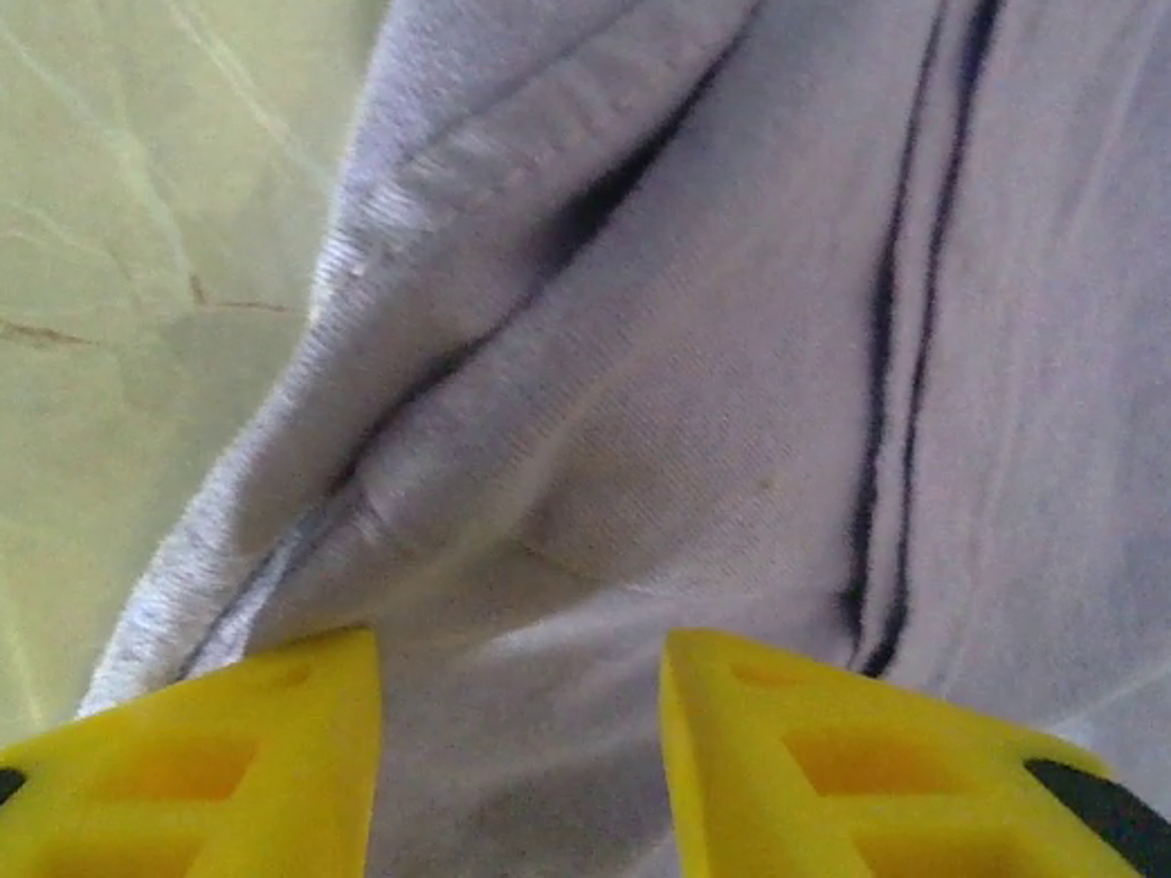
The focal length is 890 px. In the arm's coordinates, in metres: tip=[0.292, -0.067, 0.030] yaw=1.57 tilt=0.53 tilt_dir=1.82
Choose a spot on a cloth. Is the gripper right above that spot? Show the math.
Cloth: pixel (774, 295)
Spot straight below the gripper: (499, 651)
Gap right in the image ≈ 0.035 m
Gap up in the image ≈ 0.036 m
Image right, in the arm's axes = (cos(yaw), sin(yaw)) = (cos(1.57), sin(1.57)) = (0.001, 1.000)
Image up, in the arm's axes = (-sin(yaw), cos(yaw)) = (-1.000, 0.001)
Move = gap right × image right + gap up × image up = 0.035 × (0.001, 1.000) + 0.036 × (-1.000, 0.001) = (-0.036, 0.035) m
Target = tip + move = (0.292, -0.067) + (-0.036, 0.035) = (0.256, -0.032) m
Length of the move = √((-0.036)² + 0.035²) = 0.050 m
Lined up (within 0.02 m)? 0.050 ≥ 0.02, so no
